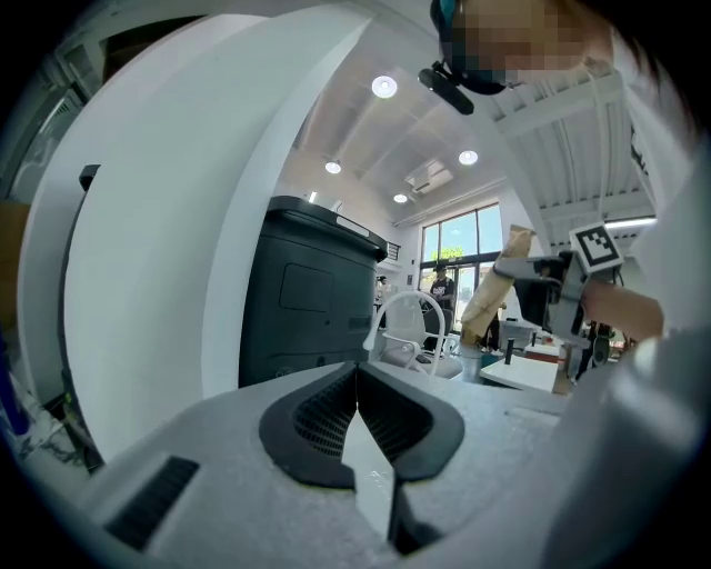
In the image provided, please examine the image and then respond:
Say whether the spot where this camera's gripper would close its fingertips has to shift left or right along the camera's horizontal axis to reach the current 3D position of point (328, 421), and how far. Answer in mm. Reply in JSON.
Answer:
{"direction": "left", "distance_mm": 22}

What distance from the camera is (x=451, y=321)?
2020 mm

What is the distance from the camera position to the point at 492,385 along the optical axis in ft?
2.332

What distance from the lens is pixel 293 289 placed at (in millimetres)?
452

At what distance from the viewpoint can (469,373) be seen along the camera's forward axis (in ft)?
6.735

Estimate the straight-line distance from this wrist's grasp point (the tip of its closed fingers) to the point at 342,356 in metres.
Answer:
0.501

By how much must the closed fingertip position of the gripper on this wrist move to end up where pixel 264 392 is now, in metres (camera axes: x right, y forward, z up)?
(-0.051, -0.044, -0.001)

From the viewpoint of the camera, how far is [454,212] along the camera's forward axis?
511.5 centimetres

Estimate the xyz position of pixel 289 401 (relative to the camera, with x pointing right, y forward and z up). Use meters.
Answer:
(-0.028, 0.061, -0.053)

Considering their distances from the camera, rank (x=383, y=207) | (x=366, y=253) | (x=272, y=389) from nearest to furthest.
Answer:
(x=272, y=389) < (x=366, y=253) < (x=383, y=207)

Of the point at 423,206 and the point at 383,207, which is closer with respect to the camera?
the point at 423,206

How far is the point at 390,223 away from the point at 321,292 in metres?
6.870

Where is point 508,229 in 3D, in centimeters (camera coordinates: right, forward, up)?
(425.0, 360.6, 140.9)

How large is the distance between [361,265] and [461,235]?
598.9cm

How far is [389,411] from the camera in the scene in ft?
0.240

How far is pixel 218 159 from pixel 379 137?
549.9cm

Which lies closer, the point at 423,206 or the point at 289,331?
the point at 289,331

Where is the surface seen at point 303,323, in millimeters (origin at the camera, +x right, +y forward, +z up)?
(-147, 467, -127)

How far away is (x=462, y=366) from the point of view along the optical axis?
3.262 ft

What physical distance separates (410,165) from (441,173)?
1.020 m

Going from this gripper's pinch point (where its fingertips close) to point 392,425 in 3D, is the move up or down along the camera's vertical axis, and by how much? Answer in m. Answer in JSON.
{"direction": "down", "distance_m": 0.021}

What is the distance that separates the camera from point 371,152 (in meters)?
4.446

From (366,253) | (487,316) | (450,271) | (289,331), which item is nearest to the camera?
(487,316)

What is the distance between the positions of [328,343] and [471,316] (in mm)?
417

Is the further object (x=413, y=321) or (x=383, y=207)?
(x=383, y=207)

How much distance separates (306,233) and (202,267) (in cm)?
37.1

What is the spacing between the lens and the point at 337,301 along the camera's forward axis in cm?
54.3
